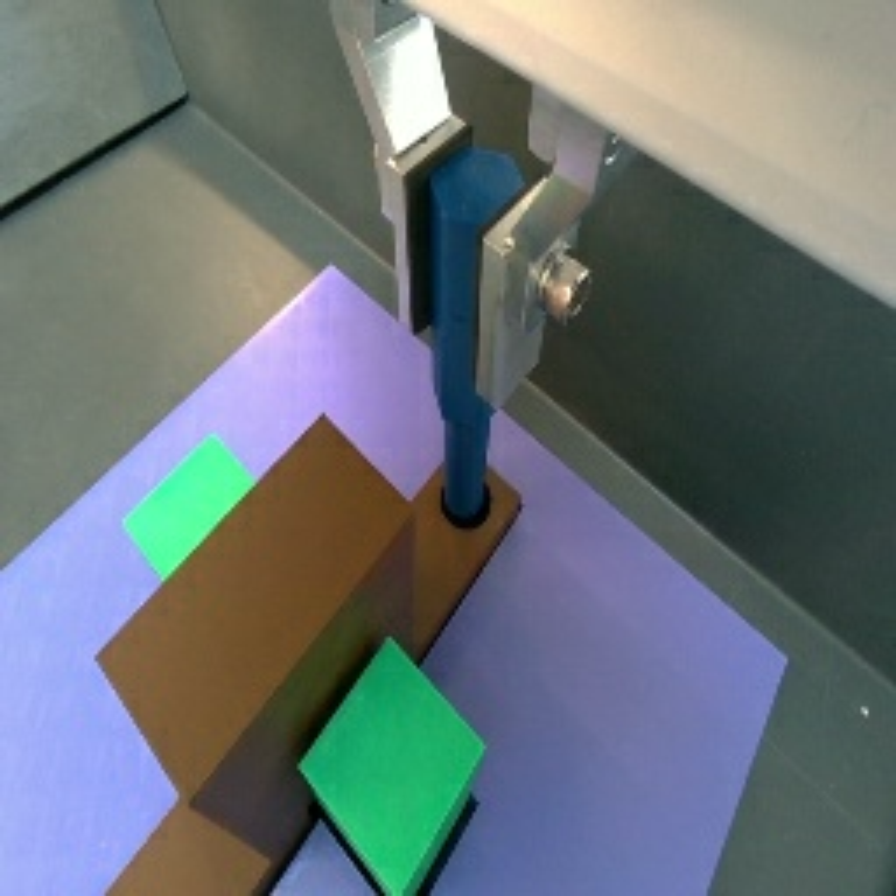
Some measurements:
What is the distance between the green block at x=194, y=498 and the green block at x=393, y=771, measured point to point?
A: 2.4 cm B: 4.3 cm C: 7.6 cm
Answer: C
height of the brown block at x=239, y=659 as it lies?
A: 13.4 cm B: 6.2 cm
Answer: A
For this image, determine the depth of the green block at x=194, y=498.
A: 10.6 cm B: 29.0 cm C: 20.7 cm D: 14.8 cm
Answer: D
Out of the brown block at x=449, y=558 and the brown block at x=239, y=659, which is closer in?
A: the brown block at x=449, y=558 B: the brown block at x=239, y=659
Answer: B
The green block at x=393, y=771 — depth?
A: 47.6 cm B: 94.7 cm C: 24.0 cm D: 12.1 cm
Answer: D
